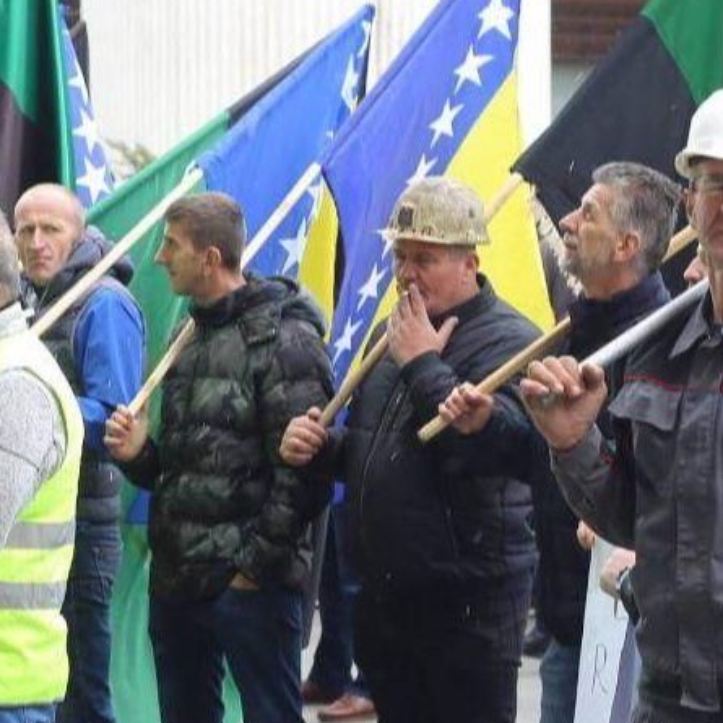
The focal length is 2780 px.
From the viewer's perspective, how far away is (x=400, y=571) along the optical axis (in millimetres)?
6840

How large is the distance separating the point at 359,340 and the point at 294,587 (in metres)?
0.98

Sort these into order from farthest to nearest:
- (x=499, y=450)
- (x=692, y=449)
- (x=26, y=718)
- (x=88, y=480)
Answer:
1. (x=88, y=480)
2. (x=499, y=450)
3. (x=26, y=718)
4. (x=692, y=449)

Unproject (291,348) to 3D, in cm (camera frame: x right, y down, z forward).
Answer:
(-19, -3, 743)

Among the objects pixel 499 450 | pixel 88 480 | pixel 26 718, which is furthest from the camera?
pixel 88 480

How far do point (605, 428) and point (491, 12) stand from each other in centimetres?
338

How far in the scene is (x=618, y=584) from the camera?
5.99 meters

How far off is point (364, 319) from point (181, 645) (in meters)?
1.16

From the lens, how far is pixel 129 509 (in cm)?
877

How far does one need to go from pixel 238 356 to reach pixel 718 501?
118 inches

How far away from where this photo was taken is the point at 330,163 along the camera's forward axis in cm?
806

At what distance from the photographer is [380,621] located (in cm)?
698

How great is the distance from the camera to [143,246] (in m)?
9.11

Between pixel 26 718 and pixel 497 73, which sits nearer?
pixel 26 718

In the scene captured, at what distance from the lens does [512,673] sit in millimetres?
6926

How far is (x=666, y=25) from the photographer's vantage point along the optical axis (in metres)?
7.19

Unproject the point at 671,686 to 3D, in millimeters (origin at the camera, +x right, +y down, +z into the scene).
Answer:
(524, 548, 4684)

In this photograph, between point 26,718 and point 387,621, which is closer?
point 26,718

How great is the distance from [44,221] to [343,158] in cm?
88

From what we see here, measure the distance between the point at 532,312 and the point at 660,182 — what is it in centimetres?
177

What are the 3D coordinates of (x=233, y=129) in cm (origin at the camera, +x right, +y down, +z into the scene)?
(-41, -73, 884)

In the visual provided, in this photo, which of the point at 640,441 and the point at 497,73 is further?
the point at 497,73

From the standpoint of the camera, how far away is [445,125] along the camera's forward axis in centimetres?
814
